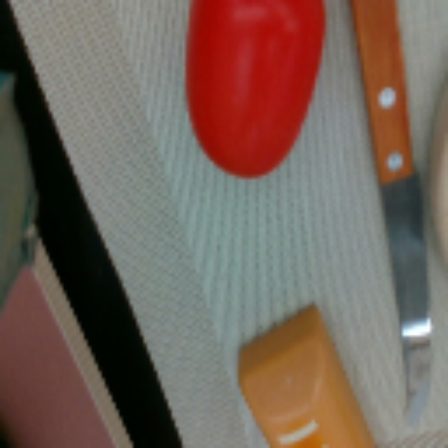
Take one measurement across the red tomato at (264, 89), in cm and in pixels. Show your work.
True size: about 4.8 cm
Endpoints: (187, 89), (313, 89)
Apparent size = 313 - 187 = 126 px
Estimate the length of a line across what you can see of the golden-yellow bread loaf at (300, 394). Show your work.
True size: about 5.1 cm
Endpoints: (252, 415), (345, 375)
Apparent size = sqrt((345 - 252)^2 + (415 - 375)^2) = 101 px
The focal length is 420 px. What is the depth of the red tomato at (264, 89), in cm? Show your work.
Depth = focal length * true size / apparent size = 420 * 4.8 / 126 = 16.0 cm
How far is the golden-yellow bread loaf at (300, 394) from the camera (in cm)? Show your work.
Depth = focal length * true size / apparent size = 420 * 5.1 / 101 = 21.2 cm
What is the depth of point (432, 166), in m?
0.194
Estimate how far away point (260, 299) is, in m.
0.221
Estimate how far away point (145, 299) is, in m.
0.216
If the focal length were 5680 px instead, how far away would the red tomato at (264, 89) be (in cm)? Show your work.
Depth = focal length * true size / apparent size = 5680 * 4.8 / 126 = 216.4 cm
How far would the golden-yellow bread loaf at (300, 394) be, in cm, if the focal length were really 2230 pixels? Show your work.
Depth = focal length * true size / apparent size = 2230 * 5.1 / 101 = 112.6 cm
